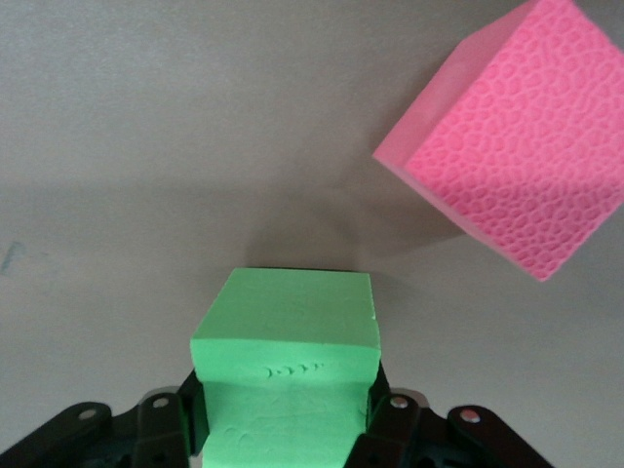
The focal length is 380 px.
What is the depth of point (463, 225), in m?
0.132
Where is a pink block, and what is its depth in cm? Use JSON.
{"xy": [510, 141], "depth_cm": 10.4}
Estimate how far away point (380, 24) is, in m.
0.153
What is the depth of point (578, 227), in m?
0.110
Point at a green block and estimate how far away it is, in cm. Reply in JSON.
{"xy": [285, 345], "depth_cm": 12.0}
